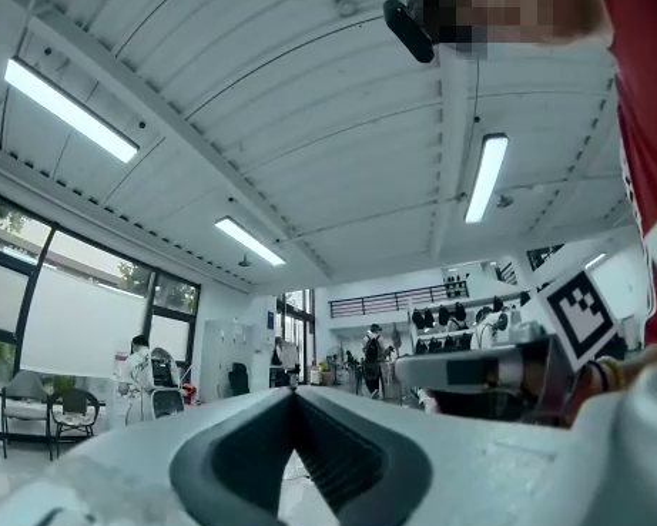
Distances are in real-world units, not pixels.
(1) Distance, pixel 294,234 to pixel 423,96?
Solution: 2.07 m
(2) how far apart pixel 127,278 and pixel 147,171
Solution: 1.79 m
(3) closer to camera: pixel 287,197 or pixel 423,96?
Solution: Pixel 423,96
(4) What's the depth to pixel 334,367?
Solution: 5.00 m
